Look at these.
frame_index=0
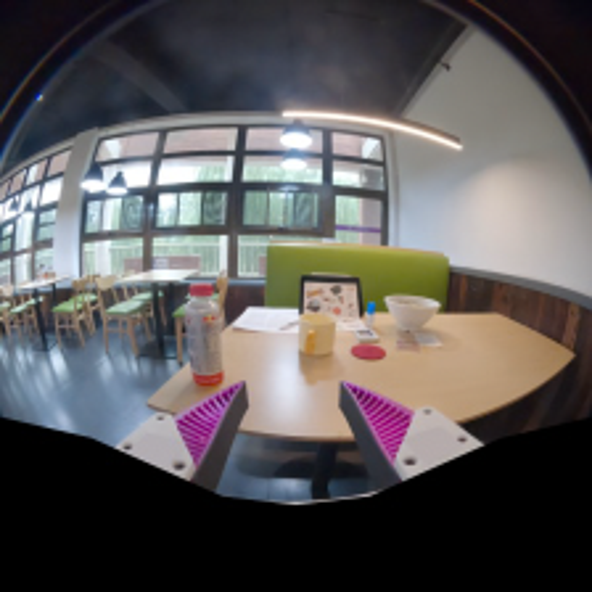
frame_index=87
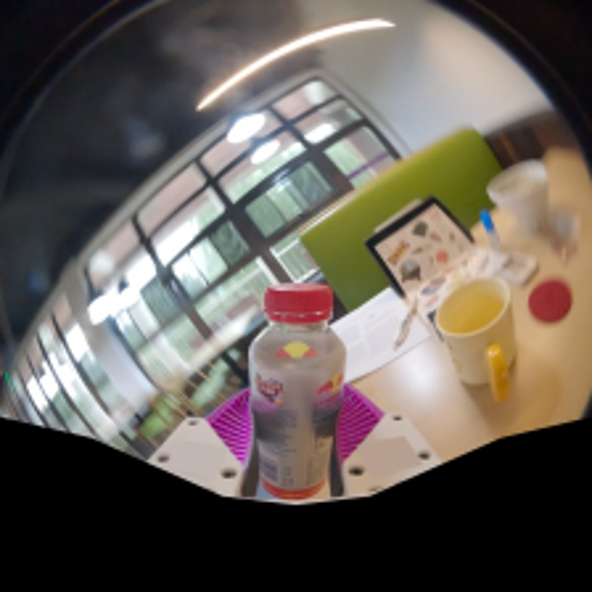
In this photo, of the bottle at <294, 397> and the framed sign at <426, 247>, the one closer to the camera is the bottle.
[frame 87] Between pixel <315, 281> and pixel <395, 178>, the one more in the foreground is pixel <395, 178>.
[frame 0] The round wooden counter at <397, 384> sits 395 millimetres from the camera.
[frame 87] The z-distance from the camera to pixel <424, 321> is 375 millimetres.
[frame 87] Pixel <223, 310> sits 2951 millimetres from the camera.
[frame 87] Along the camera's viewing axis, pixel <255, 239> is 2780 millimetres out.
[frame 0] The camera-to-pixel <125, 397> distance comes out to 1145 millimetres.
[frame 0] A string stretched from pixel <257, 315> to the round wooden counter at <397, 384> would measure 602 millimetres.
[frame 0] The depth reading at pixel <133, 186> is 2408 millimetres.
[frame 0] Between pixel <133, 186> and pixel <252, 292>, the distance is 2428 millimetres.
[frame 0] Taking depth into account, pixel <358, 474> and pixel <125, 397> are 1531 millimetres apart.
